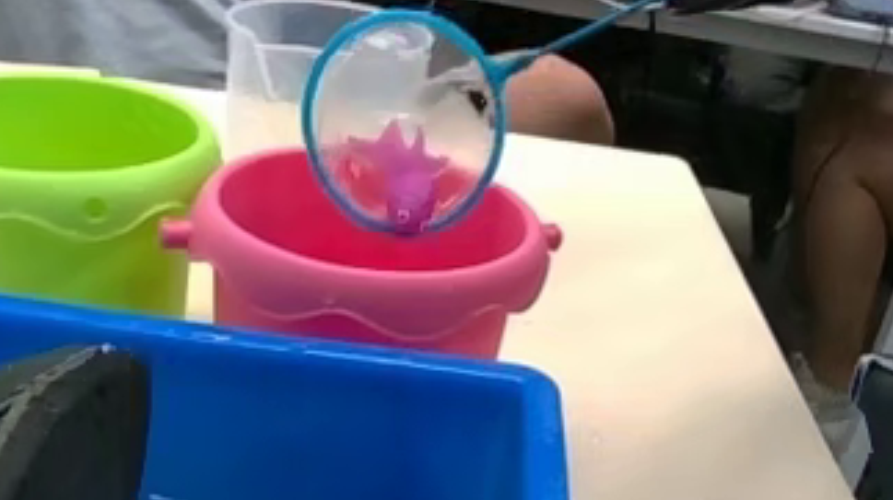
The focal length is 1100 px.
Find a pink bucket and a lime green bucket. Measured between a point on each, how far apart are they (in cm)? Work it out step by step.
Pink bucket: at (302, 272), depth ≈ 31.3 cm
Lime green bucket: at (37, 180), depth ≈ 33.6 cm
Offset in the image plane ≈ 9.0 cm
Depth offset = 33.6 - 31.3 = 2.3 cm
Straight-line distance = √(offset in the image plane² + depth offset²) = √(9.0² + 2.3²) = 9.3 cm
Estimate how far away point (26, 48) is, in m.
0.99
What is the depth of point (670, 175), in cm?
71.0
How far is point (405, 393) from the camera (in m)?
0.29
